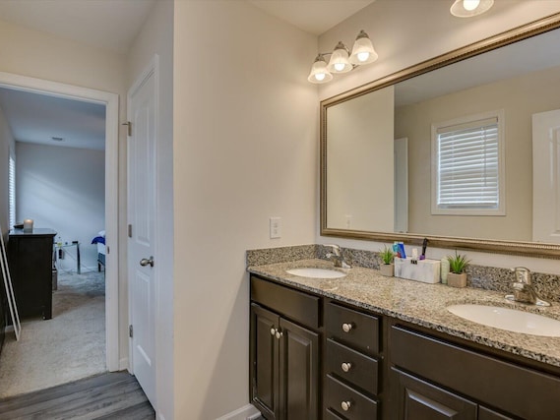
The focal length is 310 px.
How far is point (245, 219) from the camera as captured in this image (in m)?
1.83

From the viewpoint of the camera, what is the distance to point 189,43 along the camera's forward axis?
5.30ft

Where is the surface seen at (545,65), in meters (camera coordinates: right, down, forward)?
(1.07, -0.58, 1.22)

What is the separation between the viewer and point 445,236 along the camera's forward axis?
151 cm

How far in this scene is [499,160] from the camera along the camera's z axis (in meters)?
1.35

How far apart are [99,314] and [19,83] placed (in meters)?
2.65

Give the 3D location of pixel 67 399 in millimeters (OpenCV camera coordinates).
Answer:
(-1373, 1230, 2082)

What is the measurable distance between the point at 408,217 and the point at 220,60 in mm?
1337

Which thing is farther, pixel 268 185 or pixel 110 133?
pixel 110 133

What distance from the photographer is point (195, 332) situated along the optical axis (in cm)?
165

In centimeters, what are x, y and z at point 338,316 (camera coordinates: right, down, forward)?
(24, 44, 129)

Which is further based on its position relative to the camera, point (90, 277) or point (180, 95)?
point (90, 277)

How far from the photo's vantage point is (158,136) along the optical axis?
1763 mm

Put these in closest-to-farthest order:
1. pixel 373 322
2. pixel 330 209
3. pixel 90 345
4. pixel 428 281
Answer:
pixel 373 322 → pixel 428 281 → pixel 330 209 → pixel 90 345

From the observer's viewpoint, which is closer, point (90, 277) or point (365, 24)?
point (365, 24)

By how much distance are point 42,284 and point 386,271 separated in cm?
379

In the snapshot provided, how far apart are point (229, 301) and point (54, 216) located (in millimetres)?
5813

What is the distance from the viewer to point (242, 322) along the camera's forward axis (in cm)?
183

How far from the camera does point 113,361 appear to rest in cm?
244

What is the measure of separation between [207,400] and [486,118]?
77.9 inches

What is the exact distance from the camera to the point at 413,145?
1689 millimetres

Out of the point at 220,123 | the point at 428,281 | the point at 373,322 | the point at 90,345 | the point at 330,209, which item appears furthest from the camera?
the point at 90,345

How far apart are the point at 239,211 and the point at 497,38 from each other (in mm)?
1467
